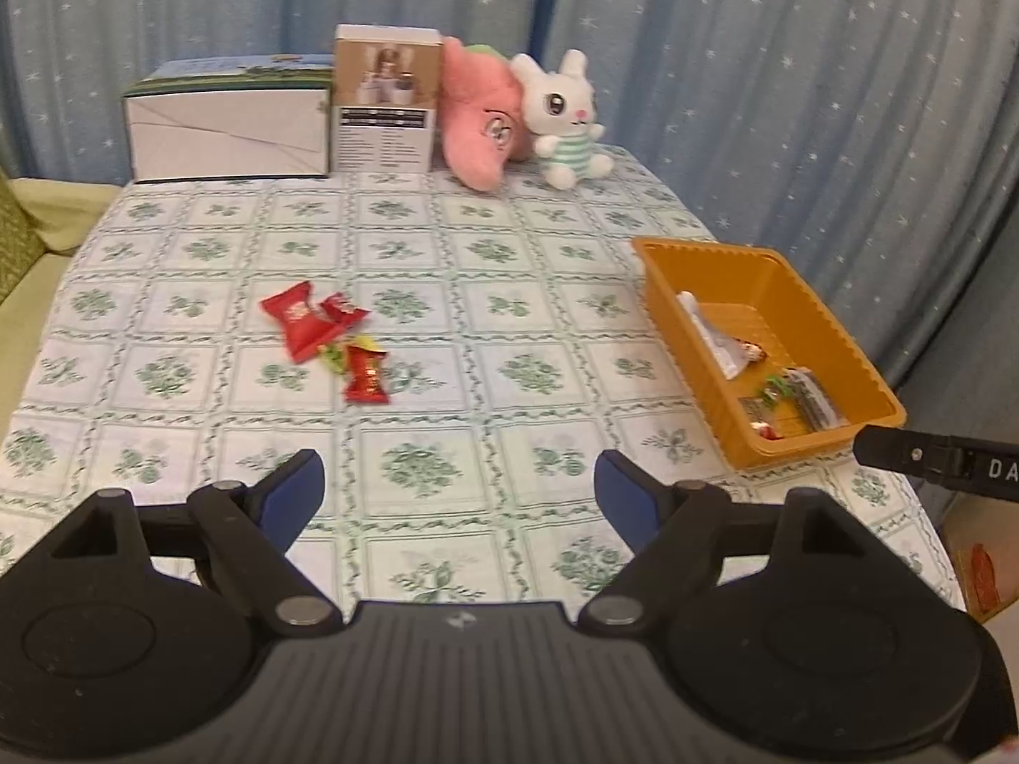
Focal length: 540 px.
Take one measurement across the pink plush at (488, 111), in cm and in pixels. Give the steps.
Real size ≈ 11.0 cm
Opposite edges: (439, 117), (521, 108)
Apparent size = √((521 - 439)² + (117 - 108)²) = 82 px
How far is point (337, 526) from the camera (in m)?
0.317
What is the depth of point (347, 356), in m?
0.408
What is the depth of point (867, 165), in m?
0.887
